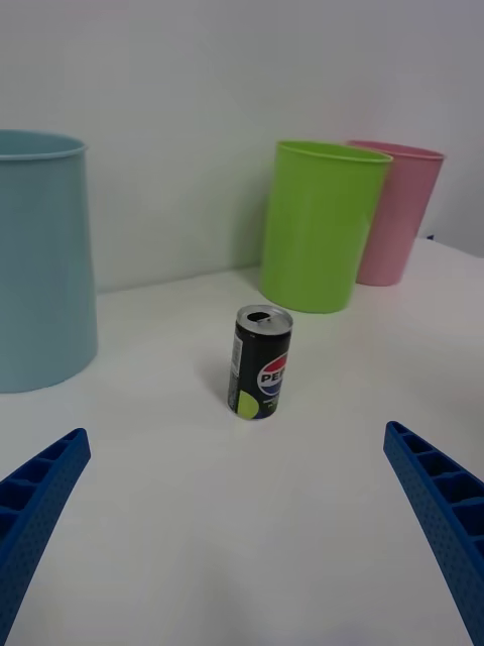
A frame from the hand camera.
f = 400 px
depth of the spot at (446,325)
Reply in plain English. The spot at (446,325) sits about 60.5 centimeters away.
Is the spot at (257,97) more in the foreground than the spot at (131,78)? nope
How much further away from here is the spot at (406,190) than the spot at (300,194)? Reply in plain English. Just about 10.1 centimeters.
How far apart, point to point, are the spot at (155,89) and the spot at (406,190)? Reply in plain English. Just about 39.9 centimeters.
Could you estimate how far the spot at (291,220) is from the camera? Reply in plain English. About 54.4 centimeters.
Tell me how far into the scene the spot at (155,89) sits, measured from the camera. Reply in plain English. The camera is 49.5 centimeters from the spot at (155,89).
